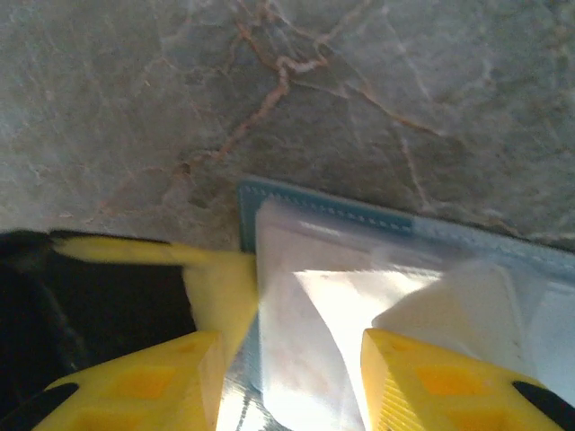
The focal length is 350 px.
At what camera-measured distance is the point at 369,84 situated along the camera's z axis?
0.086m

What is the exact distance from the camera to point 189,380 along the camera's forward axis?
0.065 metres

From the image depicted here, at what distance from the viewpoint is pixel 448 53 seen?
7.5cm

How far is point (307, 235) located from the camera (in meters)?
0.108

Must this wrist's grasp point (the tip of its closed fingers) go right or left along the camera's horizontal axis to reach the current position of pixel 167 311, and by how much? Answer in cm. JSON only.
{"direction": "left", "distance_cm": 3.2}

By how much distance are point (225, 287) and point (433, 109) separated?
7.3 cm

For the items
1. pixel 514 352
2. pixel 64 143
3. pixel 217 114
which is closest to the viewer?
pixel 514 352

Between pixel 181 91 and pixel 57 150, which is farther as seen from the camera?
pixel 57 150

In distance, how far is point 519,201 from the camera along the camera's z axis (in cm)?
8.0

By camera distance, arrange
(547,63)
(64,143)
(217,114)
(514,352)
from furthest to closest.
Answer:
(64,143)
(217,114)
(514,352)
(547,63)

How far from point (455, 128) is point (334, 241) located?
0.144ft

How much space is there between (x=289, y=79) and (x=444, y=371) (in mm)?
80

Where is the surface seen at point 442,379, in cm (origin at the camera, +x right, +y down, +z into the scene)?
(3.1, 3.4, 7.2)

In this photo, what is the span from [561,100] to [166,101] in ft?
0.369

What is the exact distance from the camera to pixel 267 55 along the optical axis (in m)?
0.097

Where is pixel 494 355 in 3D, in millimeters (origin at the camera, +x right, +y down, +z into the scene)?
(53, 37, 91)

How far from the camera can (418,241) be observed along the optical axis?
9.4 cm

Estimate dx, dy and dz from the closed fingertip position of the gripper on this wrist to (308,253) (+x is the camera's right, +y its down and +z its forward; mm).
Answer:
(5, -22, 16)

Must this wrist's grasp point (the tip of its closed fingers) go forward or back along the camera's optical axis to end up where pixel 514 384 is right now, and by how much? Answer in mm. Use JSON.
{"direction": "back", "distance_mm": 31}

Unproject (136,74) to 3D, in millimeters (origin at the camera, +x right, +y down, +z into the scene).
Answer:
(-55, -49, 125)

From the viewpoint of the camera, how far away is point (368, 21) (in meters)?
0.081

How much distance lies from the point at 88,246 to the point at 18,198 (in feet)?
0.542

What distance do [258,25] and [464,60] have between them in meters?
0.053

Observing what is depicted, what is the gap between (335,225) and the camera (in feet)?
0.340

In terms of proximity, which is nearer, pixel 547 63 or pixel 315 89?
pixel 547 63

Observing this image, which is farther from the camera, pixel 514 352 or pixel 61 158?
pixel 61 158

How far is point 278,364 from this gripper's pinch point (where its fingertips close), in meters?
0.047
